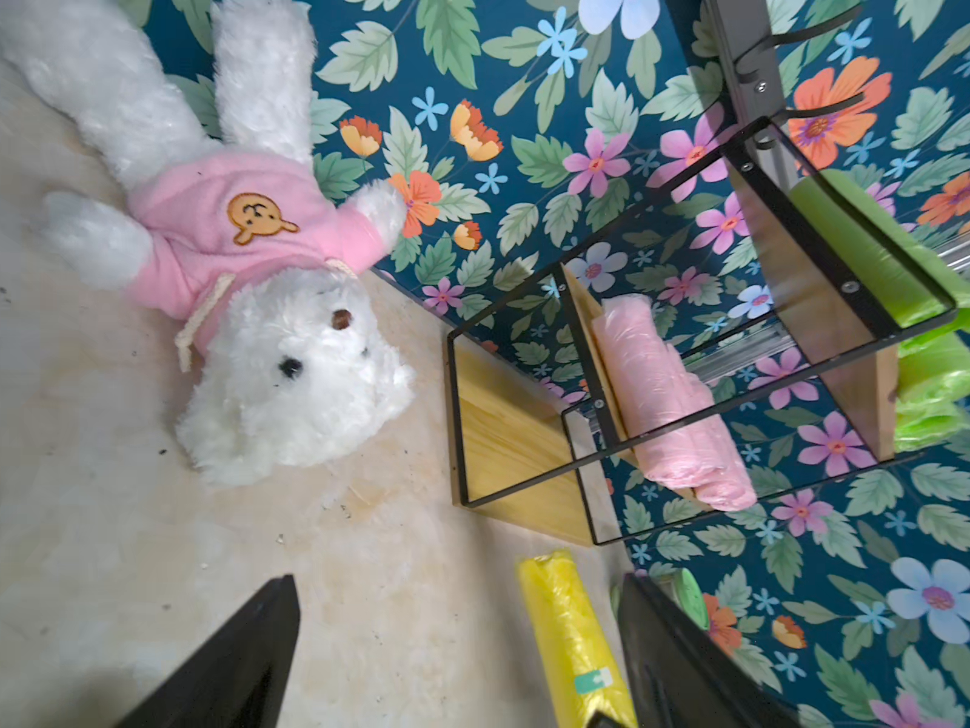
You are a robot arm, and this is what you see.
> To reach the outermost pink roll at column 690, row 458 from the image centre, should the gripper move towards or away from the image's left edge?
away from
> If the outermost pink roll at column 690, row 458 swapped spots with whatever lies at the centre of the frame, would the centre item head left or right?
right
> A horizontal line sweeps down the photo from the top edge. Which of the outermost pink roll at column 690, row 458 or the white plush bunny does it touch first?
the white plush bunny
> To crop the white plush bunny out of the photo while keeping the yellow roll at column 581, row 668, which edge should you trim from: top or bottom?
top
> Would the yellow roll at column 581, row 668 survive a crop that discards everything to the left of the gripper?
yes
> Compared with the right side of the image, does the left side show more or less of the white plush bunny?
more
